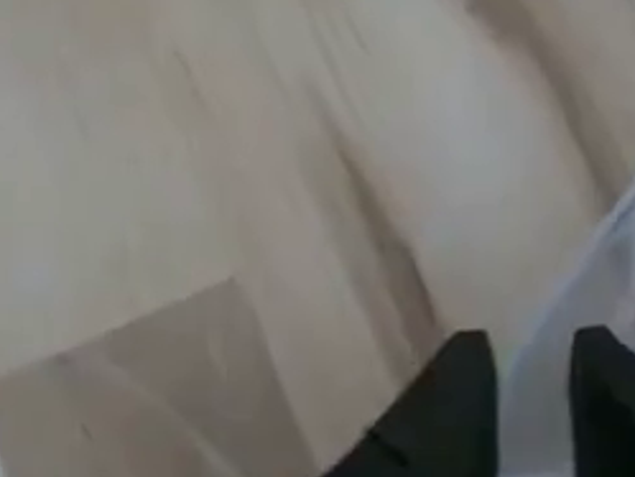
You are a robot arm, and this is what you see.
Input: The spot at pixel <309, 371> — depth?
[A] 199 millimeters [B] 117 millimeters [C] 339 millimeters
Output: [B] 117 millimeters
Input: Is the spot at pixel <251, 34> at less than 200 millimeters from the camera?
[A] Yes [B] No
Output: [A] Yes
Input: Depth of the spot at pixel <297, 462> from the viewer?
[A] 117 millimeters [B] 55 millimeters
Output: [A] 117 millimeters
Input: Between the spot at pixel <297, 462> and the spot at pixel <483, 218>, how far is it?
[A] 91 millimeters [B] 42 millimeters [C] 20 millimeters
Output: [B] 42 millimeters
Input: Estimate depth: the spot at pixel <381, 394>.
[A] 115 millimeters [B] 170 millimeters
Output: [A] 115 millimeters
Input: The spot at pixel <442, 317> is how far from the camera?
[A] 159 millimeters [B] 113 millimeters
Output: [B] 113 millimeters
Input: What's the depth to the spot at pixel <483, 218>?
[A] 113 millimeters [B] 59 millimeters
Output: [A] 113 millimeters
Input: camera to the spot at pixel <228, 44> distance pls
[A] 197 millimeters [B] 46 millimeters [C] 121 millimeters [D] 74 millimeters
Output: [C] 121 millimeters
